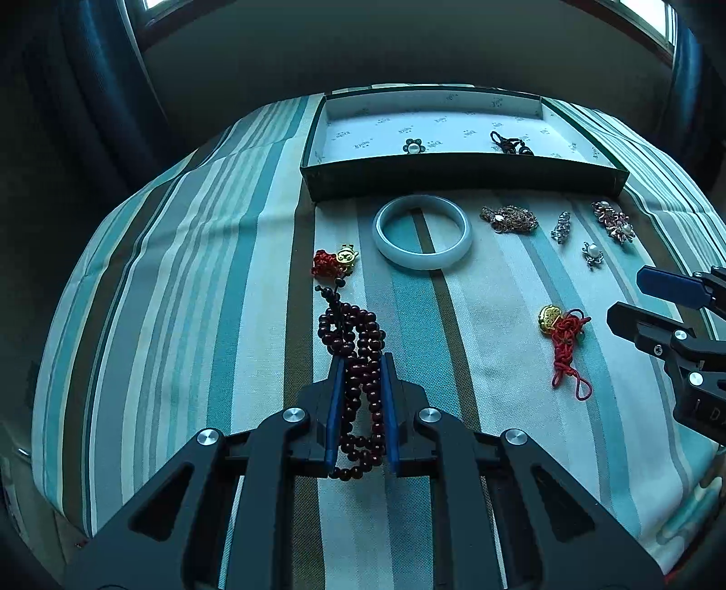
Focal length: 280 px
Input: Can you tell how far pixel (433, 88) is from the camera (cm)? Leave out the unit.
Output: 30.2
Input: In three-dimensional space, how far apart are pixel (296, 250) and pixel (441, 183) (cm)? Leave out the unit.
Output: 12.8
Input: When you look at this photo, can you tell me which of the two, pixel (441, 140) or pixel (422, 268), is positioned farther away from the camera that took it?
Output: pixel (441, 140)
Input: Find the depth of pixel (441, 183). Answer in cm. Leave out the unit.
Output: 21.1
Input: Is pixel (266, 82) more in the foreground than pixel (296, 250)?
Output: No.
